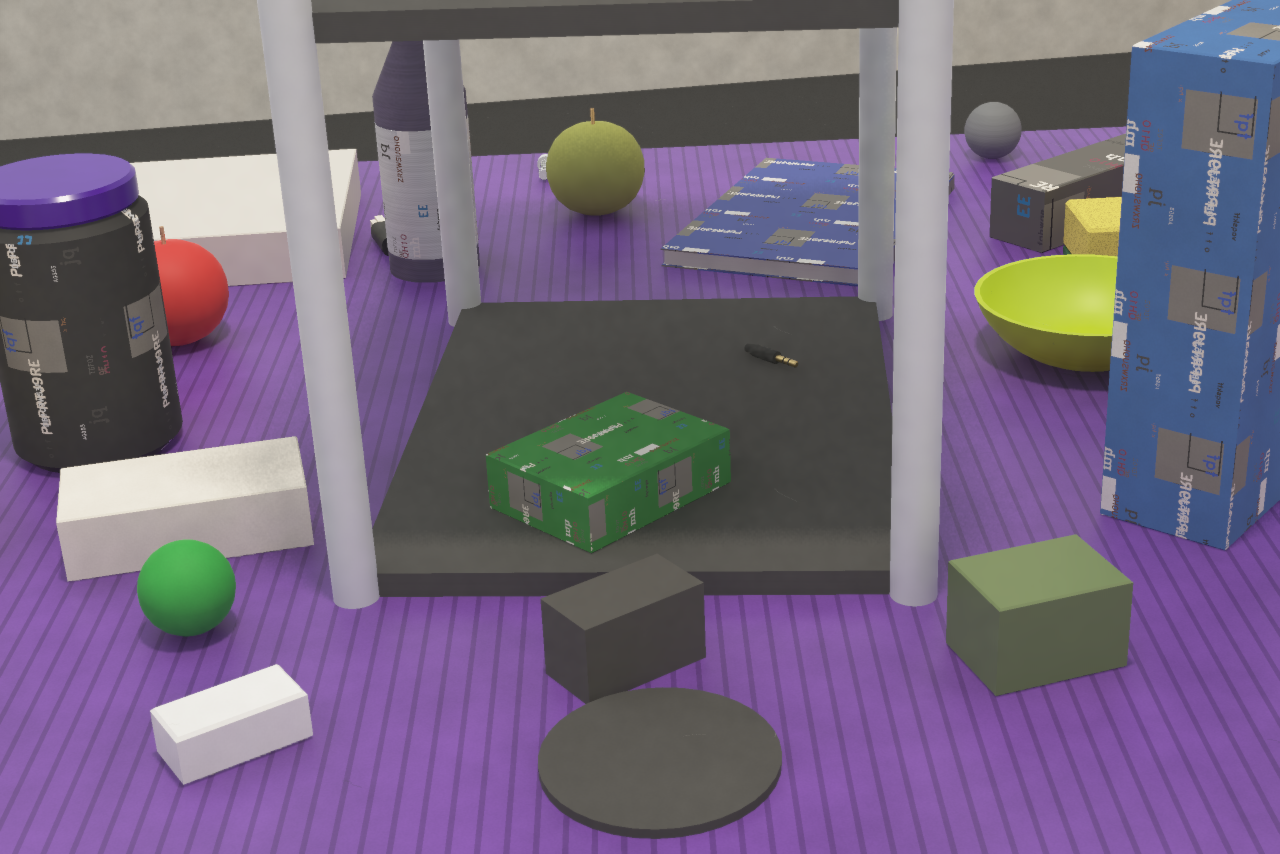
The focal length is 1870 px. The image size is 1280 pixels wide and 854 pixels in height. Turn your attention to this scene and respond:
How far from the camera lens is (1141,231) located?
0.78 m

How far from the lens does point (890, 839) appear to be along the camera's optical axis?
0.64 meters

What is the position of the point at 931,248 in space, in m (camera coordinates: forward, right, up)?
(0.710, 0.110, 0.068)

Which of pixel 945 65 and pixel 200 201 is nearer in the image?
pixel 945 65

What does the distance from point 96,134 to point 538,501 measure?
11.058 feet

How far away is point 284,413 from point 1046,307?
421mm

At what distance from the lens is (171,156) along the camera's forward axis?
12.352 feet

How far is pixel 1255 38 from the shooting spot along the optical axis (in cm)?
75.2

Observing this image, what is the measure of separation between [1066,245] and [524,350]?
351 mm

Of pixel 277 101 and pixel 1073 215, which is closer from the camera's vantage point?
pixel 277 101

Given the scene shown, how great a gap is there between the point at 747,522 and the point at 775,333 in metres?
0.22

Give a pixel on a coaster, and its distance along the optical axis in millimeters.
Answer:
[659,763], 676 millimeters

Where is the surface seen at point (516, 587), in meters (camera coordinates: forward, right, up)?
(0.795, -0.052, -0.068)

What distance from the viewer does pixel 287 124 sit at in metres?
0.70

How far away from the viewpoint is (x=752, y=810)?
2.146 ft

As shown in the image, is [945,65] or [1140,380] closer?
[945,65]

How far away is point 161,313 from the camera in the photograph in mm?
927

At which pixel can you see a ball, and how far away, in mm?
(186, 587), 756 mm

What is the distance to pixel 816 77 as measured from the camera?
13.495 ft
